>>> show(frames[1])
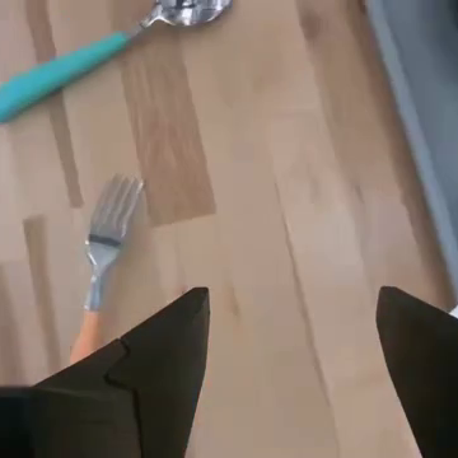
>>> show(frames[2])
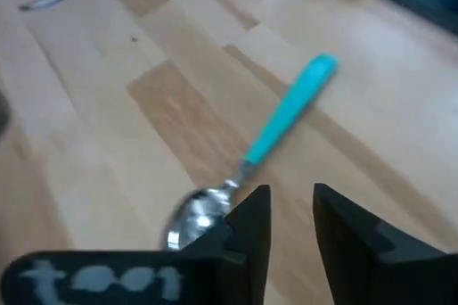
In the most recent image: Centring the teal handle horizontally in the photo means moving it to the left.
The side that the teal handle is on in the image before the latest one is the left.
